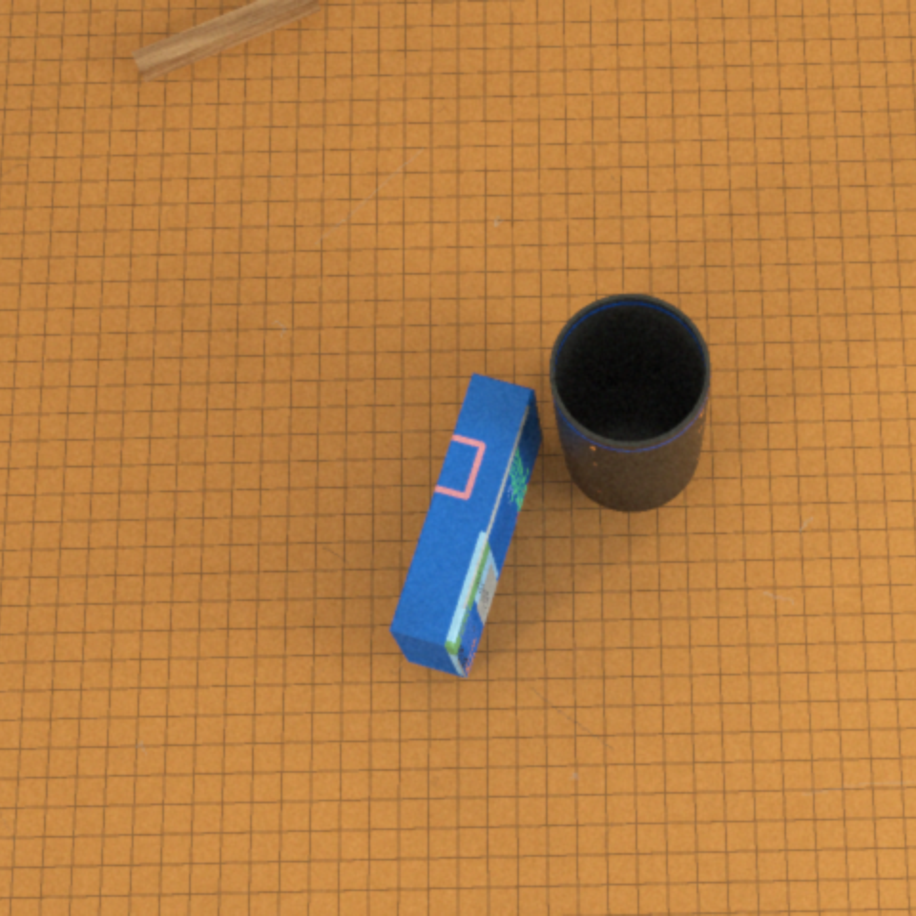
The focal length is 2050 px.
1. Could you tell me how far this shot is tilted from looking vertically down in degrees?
~17°.
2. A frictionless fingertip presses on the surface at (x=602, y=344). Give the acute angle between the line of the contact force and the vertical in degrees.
~90°.
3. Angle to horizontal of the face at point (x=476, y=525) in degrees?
~1°.
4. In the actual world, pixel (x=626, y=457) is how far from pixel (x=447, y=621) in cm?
~7.1 cm.
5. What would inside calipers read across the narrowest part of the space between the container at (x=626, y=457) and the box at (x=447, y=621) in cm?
~0.6 cm.
